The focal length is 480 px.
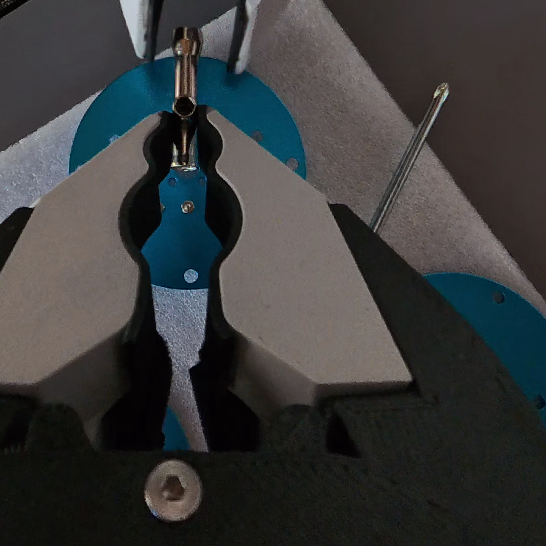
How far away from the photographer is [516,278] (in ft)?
0.641

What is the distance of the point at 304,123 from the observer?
0.574ft

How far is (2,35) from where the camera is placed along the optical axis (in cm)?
15.2

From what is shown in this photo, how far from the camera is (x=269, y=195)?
99 mm

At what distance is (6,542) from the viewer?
0.165 feet

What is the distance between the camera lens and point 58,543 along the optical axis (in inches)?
2.02
